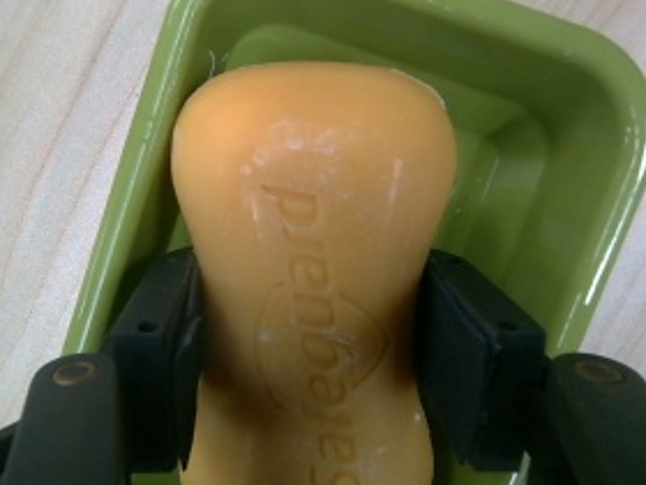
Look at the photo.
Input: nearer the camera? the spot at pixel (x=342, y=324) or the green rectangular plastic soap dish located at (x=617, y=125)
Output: the spot at pixel (x=342, y=324)
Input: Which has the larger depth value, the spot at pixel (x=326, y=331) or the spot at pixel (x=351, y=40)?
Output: the spot at pixel (x=351, y=40)
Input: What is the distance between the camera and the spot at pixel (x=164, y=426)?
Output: approximately 2.7 inches
